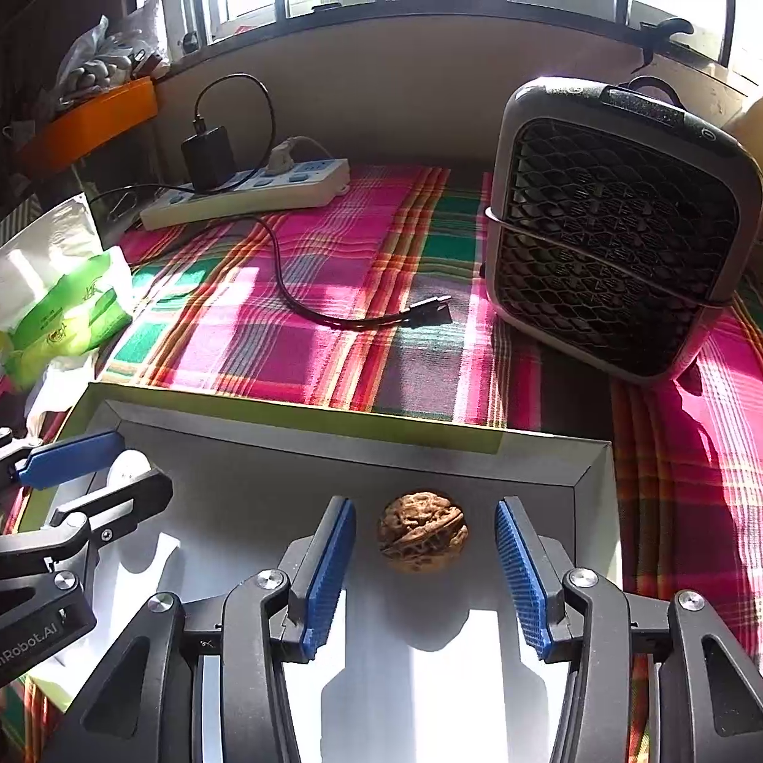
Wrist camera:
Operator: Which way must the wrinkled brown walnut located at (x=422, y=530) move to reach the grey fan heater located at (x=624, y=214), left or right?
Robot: Right
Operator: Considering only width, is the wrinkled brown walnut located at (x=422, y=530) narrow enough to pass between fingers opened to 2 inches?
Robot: Yes
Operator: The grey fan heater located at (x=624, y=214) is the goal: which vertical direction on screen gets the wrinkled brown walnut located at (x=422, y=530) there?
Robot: Up
